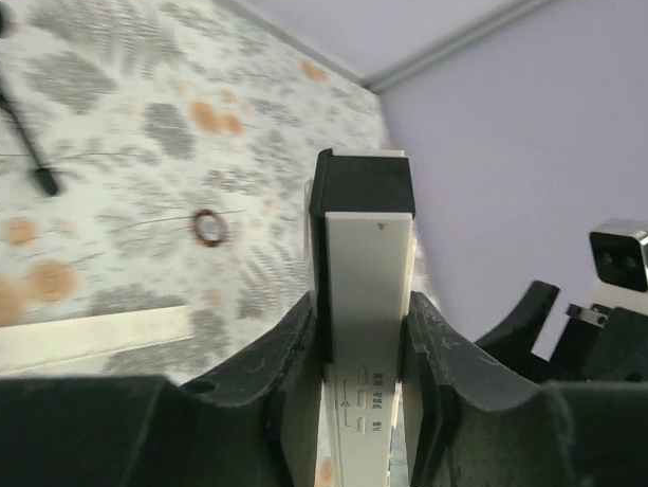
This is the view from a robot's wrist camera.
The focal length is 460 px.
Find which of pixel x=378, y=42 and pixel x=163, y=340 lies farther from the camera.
Pixel x=378, y=42

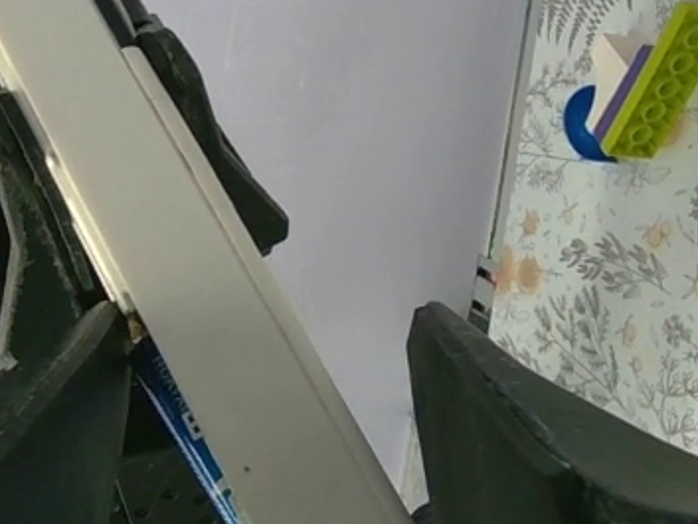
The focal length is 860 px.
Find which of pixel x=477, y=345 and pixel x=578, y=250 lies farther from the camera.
Pixel x=578, y=250

